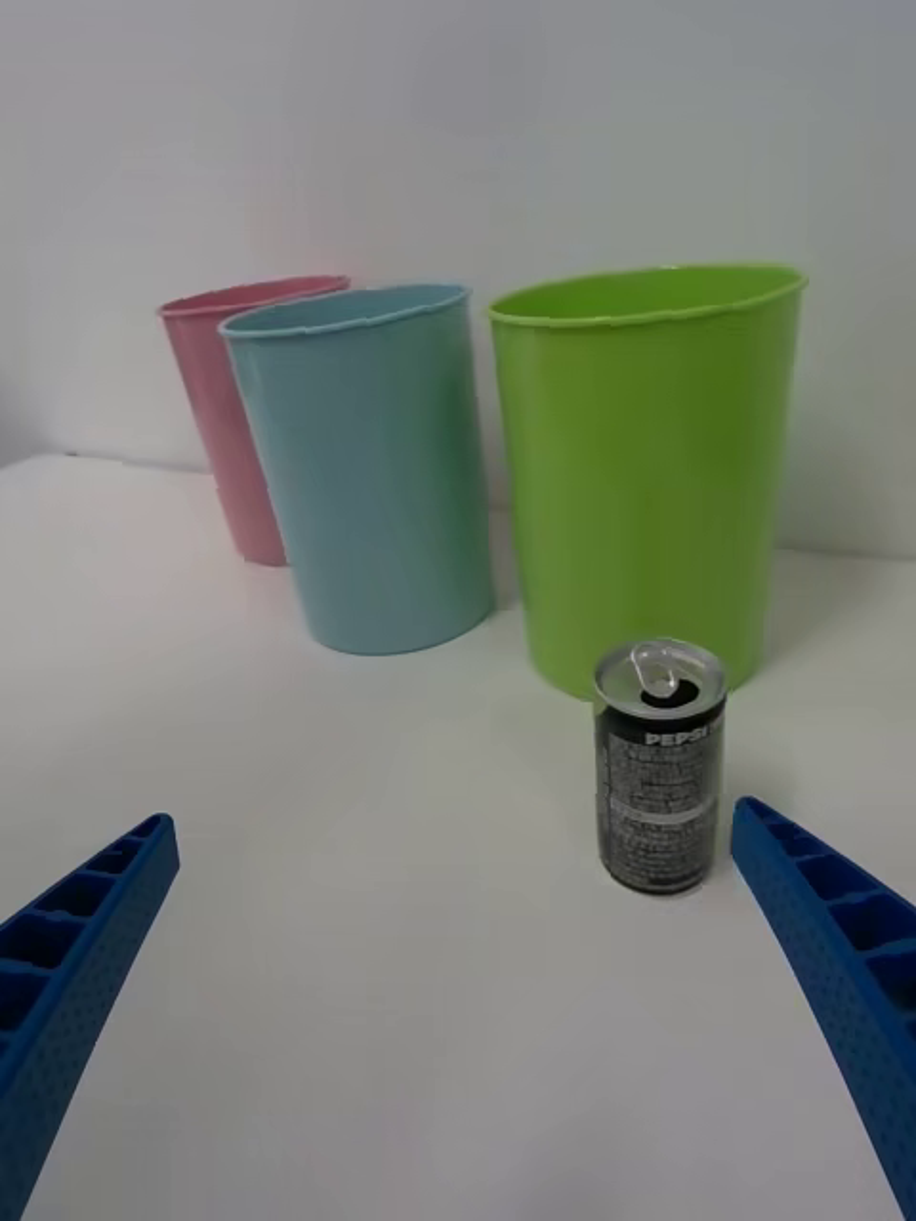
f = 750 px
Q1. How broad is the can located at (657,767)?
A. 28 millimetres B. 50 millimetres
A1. B. 50 millimetres

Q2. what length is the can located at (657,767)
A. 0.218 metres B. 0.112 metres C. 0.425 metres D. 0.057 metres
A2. B. 0.112 metres

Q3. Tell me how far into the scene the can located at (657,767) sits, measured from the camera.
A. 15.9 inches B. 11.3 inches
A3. B. 11.3 inches

